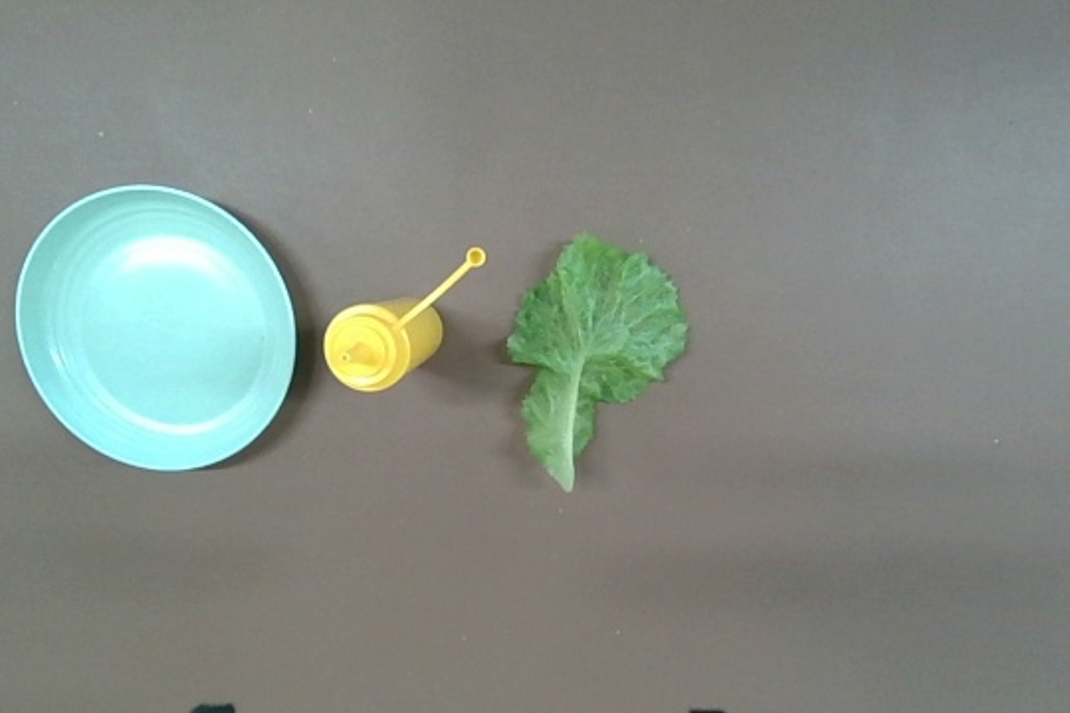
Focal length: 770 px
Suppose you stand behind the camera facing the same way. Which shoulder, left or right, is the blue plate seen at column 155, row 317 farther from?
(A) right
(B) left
(A) right
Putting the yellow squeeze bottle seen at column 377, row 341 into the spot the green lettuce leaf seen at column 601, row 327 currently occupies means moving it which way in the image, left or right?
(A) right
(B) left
(A) right
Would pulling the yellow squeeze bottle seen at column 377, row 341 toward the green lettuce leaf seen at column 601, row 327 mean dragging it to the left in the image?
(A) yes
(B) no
(B) no
